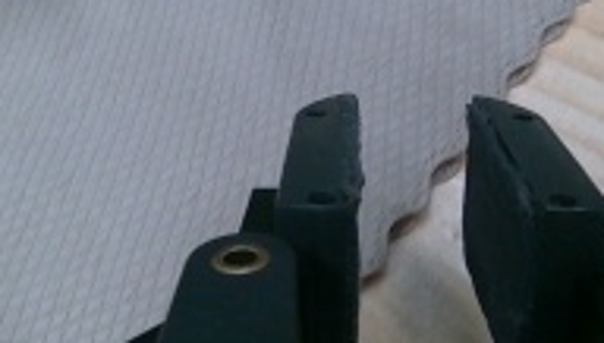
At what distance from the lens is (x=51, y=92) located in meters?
0.159

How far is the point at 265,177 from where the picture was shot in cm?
13.7

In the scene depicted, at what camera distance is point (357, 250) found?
78 millimetres

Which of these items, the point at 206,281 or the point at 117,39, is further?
the point at 117,39

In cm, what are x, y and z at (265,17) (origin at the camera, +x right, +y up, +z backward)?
(-0.8, 3.6, -15.8)

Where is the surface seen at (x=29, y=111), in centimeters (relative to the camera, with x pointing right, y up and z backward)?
(-6.1, 1.4, -15.8)

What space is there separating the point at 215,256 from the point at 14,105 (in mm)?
106

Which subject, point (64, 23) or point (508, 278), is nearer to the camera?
point (508, 278)

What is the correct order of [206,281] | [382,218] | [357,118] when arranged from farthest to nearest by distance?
[382,218], [357,118], [206,281]

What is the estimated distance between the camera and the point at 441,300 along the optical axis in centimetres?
12.0

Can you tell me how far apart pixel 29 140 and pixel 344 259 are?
0.334 ft

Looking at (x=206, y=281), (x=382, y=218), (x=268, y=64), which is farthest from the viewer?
(x=268, y=64)

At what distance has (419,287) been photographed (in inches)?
4.78

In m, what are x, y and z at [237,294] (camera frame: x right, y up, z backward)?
(-0.006, -0.012, -0.067)

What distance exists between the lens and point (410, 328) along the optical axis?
118 millimetres

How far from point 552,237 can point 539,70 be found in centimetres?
7.7

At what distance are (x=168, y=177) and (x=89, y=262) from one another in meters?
0.022

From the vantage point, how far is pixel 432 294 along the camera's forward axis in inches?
4.75

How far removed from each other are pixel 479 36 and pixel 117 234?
0.280ft

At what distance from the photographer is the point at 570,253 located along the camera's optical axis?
0.230 feet

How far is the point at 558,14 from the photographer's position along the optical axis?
144 millimetres

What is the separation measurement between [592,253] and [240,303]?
0.120 feet

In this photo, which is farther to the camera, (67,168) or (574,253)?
(67,168)
